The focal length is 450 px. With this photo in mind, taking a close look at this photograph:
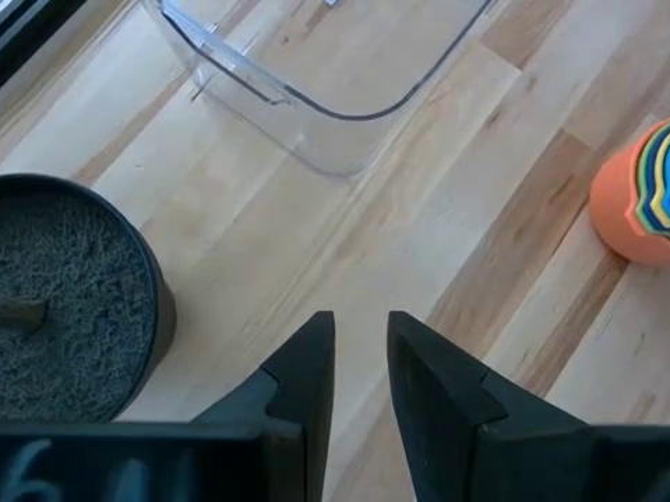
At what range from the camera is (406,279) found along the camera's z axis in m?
0.291

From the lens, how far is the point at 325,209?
11.66 inches

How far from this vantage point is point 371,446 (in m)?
0.271

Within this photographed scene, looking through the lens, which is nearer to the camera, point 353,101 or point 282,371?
point 282,371

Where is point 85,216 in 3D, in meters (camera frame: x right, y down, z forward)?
(-0.113, -0.015, 0.201)

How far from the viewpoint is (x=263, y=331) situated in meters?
0.280

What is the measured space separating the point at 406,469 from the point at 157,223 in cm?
21.8

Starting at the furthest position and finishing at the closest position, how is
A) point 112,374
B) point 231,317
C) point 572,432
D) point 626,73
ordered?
point 626,73
point 231,317
point 112,374
point 572,432

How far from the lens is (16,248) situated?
198 mm

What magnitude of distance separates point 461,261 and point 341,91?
0.463ft

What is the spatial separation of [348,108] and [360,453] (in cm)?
22.3

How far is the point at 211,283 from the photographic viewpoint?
0.284m

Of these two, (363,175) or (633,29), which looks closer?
(363,175)

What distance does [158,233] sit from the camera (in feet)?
0.944

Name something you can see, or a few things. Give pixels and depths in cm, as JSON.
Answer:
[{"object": "plant pot", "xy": [9, 314], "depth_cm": 17.3}]

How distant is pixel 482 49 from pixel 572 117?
0.080 metres

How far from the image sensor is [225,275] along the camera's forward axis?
0.935 feet

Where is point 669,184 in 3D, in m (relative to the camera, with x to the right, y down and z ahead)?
(0.175, -0.035, 0.239)
